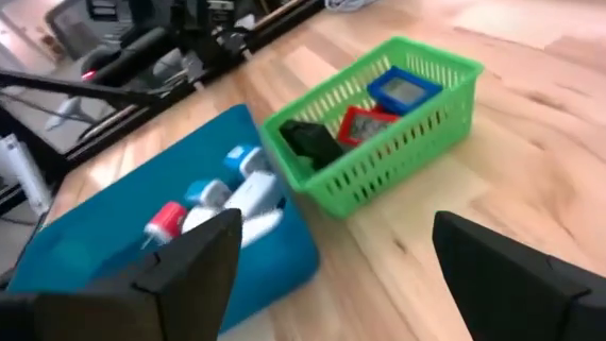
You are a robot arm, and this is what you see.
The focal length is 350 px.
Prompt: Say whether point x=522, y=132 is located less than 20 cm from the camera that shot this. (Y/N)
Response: N

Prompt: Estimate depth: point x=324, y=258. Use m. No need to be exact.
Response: 0.25

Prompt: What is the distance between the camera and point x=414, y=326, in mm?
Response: 192

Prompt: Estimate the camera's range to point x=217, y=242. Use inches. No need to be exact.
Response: 3

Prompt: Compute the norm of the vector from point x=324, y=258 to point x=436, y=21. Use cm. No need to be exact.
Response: 33

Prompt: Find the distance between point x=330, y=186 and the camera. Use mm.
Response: 236

